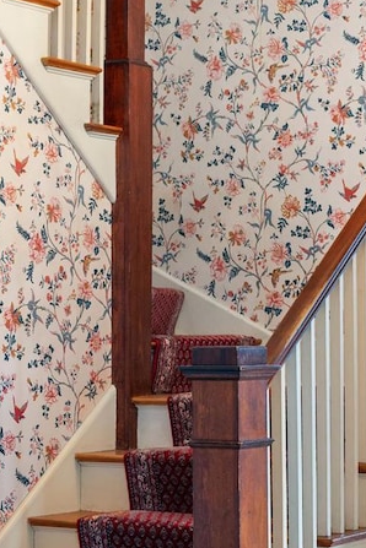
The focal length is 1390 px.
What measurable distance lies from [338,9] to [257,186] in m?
0.89

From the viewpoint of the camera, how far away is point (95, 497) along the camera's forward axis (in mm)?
4948

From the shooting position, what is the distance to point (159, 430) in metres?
5.16

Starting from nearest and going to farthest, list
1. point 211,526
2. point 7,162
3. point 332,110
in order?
point 211,526
point 7,162
point 332,110

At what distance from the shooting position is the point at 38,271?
15.7ft

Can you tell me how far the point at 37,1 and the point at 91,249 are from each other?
0.91 meters

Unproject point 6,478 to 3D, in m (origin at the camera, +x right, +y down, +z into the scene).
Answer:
(-0.59, 0.69, 4.69)

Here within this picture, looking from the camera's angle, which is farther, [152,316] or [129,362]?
[152,316]

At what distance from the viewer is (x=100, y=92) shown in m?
5.23

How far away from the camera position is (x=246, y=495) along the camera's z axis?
3771 mm

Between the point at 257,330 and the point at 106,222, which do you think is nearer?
the point at 106,222

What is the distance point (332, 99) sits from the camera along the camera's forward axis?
6.23m

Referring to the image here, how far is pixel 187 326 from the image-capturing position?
656cm

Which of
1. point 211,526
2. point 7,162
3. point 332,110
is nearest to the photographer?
point 211,526

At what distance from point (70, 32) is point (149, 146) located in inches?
22.7

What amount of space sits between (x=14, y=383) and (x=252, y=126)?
7.32 feet

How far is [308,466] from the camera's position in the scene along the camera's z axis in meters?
4.29

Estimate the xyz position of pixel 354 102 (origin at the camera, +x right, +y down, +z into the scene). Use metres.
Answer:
(0.76, -0.77, 6.17)

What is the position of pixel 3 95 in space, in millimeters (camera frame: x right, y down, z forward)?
(-602, -600, 4640)

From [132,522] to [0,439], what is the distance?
0.52 meters

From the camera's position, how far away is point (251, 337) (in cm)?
615

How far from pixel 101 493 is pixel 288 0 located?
2597 mm
